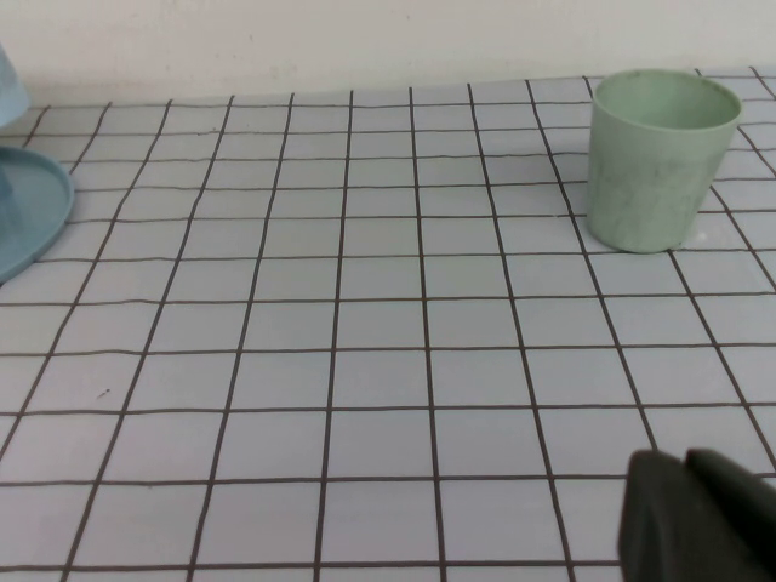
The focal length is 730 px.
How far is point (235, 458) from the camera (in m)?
0.307
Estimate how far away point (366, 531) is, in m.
0.281
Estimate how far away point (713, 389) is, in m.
0.335
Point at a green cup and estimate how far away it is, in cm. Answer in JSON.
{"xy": [643, 205], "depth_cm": 38.6}
